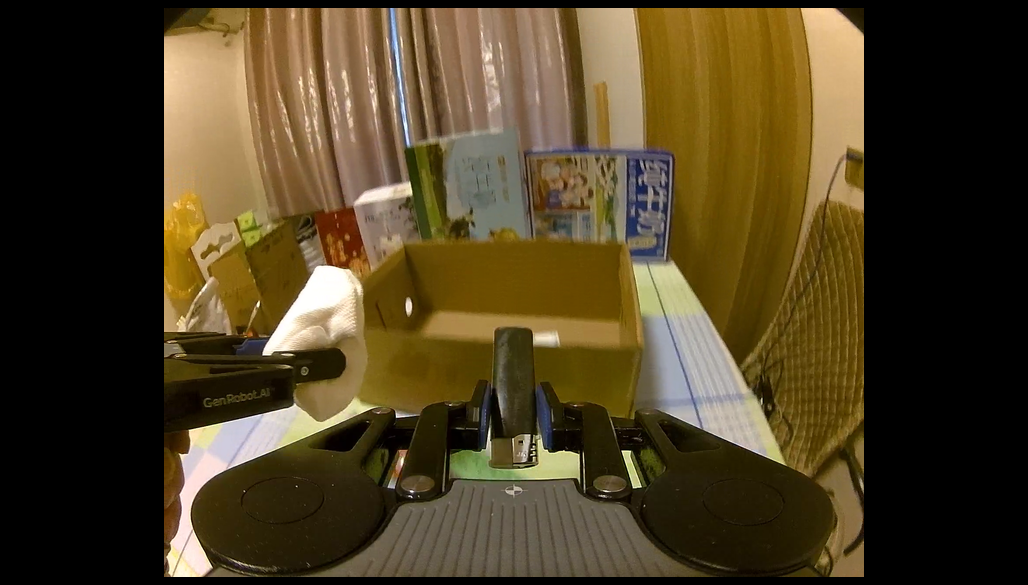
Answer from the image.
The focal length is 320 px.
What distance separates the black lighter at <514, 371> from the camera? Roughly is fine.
It's 5 inches away.
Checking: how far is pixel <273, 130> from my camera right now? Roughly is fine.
51 inches.
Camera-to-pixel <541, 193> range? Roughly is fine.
It's roughly 23 inches from the lens.
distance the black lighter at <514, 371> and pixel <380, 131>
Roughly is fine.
63 inches or so.
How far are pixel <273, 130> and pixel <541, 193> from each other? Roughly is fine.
My estimate is 71 inches.
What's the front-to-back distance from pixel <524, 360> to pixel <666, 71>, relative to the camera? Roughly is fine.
Depth difference is 14 inches.
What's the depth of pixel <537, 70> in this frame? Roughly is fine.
About 46 inches.
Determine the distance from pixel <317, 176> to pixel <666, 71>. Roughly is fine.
Best guess: 64 inches.
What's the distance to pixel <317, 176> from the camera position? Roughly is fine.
I'd estimate 55 inches.
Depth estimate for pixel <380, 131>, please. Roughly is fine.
51 inches or so.
